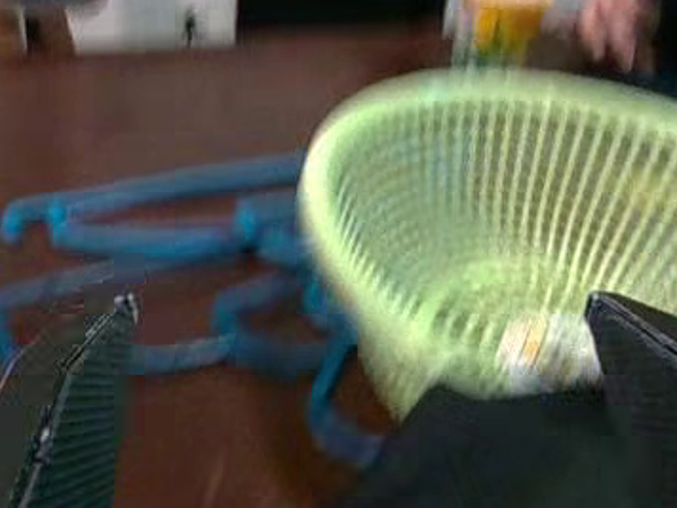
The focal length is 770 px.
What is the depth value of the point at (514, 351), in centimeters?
39.1 centimeters
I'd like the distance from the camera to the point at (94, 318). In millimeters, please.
99 millimeters
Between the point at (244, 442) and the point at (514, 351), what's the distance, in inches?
5.9 inches
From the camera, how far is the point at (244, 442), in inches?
12.4 inches
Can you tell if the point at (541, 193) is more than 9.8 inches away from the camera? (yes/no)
yes
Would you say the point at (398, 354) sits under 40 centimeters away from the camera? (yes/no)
yes
